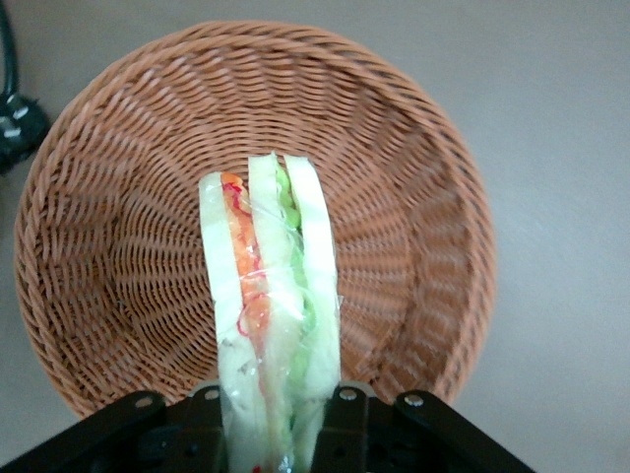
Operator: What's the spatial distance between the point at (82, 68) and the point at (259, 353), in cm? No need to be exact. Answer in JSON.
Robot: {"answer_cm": 26}
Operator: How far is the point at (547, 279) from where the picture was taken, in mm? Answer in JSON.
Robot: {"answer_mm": 286}
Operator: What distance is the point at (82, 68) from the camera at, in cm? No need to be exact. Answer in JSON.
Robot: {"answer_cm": 27}
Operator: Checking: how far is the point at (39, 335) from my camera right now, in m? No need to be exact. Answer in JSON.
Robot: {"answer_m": 0.24}
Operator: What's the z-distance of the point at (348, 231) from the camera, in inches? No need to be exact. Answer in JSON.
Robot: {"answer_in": 10}
